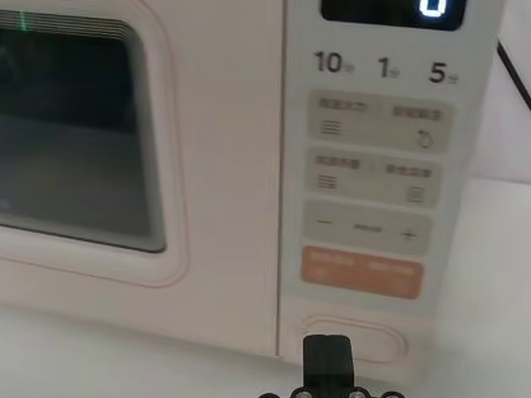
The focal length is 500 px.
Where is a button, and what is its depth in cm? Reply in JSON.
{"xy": [331, 223], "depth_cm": 23.2}
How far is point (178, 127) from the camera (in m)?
0.227
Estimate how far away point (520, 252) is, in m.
0.406
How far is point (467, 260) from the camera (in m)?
0.396
